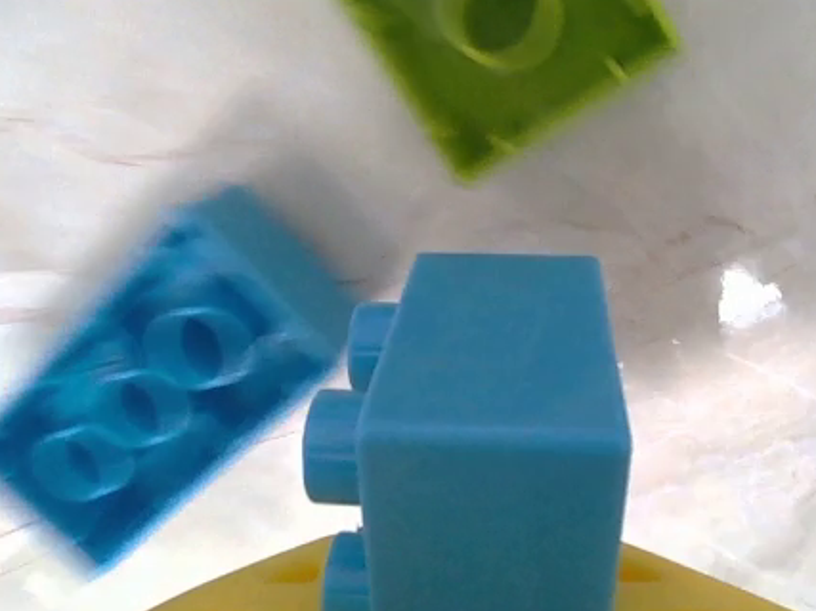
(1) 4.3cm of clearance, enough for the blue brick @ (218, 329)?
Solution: Yes.
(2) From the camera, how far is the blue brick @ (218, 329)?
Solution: 10.9cm.
